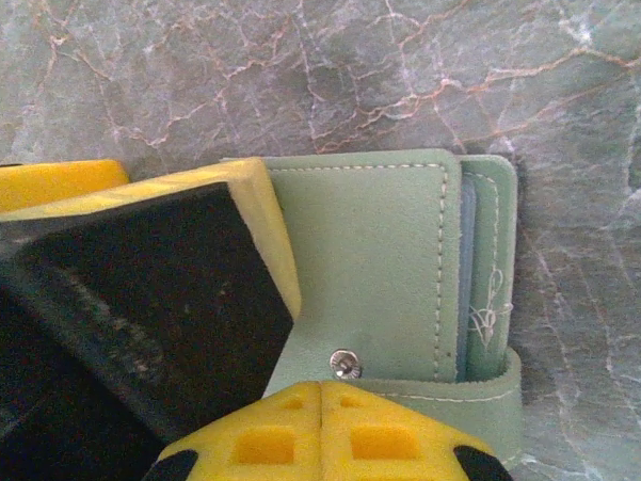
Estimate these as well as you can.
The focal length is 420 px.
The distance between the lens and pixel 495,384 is 86 mm.
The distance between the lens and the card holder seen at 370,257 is 95 mm.
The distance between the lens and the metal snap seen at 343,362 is 101 mm.
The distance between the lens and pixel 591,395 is 90 mm.
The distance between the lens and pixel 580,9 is 76 mm.
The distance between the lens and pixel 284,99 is 117 mm.
